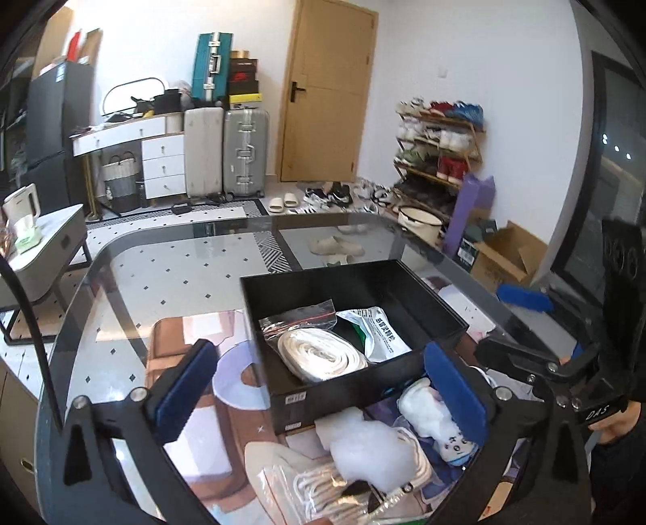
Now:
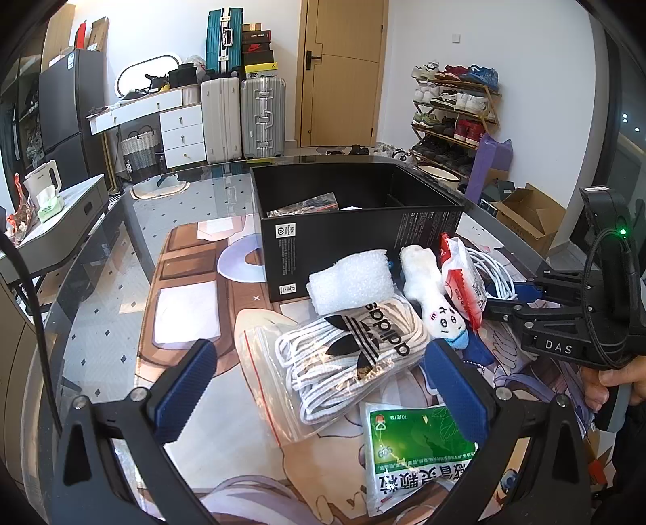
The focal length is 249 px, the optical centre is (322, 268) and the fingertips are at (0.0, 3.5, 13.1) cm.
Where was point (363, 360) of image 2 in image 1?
[373, 498]
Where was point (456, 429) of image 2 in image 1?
out of view
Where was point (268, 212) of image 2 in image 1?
[260, 320]
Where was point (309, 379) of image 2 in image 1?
[326, 514]
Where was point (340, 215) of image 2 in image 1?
[349, 376]
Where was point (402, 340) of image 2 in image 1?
[408, 480]
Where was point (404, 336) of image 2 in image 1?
[409, 476]
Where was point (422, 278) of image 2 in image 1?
[434, 419]
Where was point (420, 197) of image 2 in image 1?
[420, 299]
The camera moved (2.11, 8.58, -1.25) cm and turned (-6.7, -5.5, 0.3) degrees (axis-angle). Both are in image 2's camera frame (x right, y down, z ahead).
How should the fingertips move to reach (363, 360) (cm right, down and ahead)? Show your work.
Same point in image 1: (373, 498)
Lens distortion: too large to triangulate
Depth by eye ≈ 13.3 cm
Right of the camera ≈ 2.4 cm
Down from the camera ≈ 5.2 cm
From the fingertips = (right, down, depth) − fingertips = (2.4, 5.2, 13.3) − (0.0, 3.5, 13.1) = (2.4, 1.7, 0.2) cm
Between the fingers? maybe
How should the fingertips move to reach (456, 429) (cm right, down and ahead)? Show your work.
Same point in image 1: out of view, so can't triangulate
Depth by eye ≈ 10.8 cm
Right of the camera ≈ 7.9 cm
Down from the camera ≈ 9.5 cm
From the fingertips = (right, down, depth) − fingertips = (7.9, 9.5, 10.8) − (0.0, 3.5, 13.1) = (7.9, 6.0, -2.3) cm
Between the fingers? no
